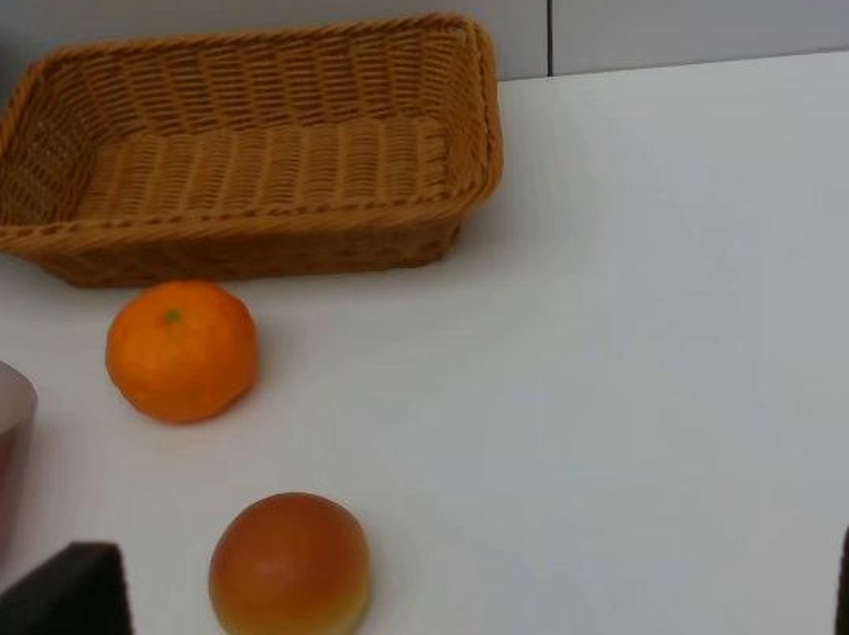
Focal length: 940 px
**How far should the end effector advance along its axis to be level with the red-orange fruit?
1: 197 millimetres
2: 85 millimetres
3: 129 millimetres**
1

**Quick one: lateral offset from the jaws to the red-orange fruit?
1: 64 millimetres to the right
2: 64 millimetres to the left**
2

